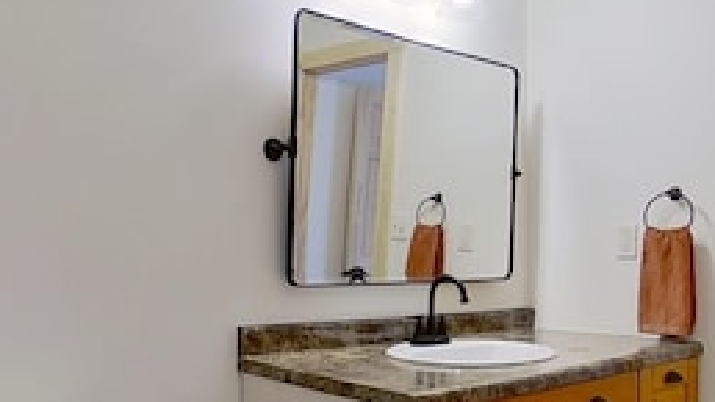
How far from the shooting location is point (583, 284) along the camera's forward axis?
2608 millimetres

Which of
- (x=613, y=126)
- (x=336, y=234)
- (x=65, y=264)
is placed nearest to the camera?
(x=65, y=264)

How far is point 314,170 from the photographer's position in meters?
2.00

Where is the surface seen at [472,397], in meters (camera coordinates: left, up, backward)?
(-0.23, -0.41, -1.48)

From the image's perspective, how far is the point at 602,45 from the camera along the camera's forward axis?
261cm

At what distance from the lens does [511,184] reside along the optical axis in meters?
2.66

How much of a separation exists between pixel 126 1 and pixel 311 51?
0.53 m

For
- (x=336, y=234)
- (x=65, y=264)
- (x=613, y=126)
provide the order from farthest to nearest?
1. (x=613, y=126)
2. (x=336, y=234)
3. (x=65, y=264)

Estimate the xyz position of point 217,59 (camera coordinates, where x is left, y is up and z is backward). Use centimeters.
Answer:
(37, 36, -186)

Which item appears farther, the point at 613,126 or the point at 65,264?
the point at 613,126

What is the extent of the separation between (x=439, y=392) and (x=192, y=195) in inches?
31.1

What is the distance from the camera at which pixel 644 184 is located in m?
2.48

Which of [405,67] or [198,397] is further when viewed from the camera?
[405,67]

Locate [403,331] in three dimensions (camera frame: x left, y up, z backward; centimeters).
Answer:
(-13, -42, -225)

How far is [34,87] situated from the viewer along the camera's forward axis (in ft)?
5.06

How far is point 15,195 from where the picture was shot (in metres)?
1.49

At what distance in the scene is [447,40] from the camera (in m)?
2.49

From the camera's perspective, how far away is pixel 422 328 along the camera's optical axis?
2.25 m

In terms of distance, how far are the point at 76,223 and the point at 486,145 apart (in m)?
1.49

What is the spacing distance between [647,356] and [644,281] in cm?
41

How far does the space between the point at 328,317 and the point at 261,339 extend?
0.26 meters

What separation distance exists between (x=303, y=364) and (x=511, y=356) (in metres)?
0.61

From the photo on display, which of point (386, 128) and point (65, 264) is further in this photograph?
point (386, 128)
